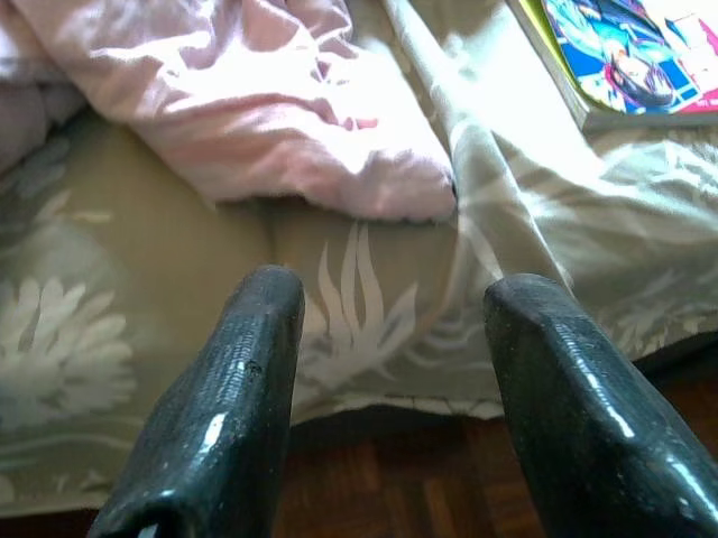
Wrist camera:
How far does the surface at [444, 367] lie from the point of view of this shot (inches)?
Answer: Depth: 12.6 in.
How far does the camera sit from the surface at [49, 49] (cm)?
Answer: Somewhere near 22.0 cm.
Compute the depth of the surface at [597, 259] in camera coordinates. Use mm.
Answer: I'd estimate 291 mm.
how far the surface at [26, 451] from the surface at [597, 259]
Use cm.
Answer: They're about 37.4 cm apart.
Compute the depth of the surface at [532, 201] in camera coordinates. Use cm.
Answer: Roughly 28.1 cm from the viewpoint.
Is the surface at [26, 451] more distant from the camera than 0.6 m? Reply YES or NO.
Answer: NO
